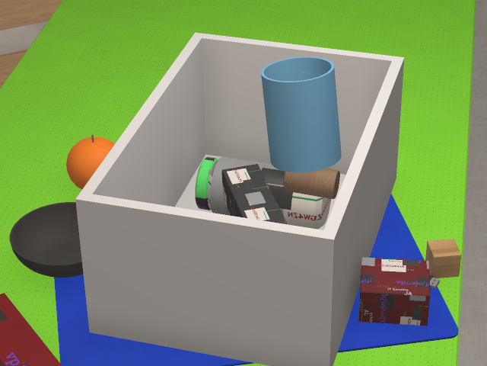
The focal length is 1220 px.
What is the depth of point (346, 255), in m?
1.23
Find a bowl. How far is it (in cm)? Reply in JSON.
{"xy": [49, 240], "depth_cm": 142.4}
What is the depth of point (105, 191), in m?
1.25
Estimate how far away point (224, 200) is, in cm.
140.0
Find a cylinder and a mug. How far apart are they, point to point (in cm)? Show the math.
Cylinder: at (313, 183), depth: about 137.2 cm
Mug: at (301, 113), depth: about 133.0 cm
Gap across the image: about 7.7 cm
Depth gap = 137.2 - 133.0 = 4.2 cm
Total distance = sqrt(gap across the image^2 + depth gap^2) = sqrt(7.7^2 + 4.2^2) = 8.8 cm
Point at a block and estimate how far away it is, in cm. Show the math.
Location: (443, 258)
Edge pixels: (441, 239), (444, 276)
Size in the image = sqrt((444 - 441)^2 + (276 - 239)^2) = 37 px
Physical size: about 4.2 cm
Distance from the camera = focal length * physical size / size in the image = 1220 * 4.2 / 37 = 138.5 cm
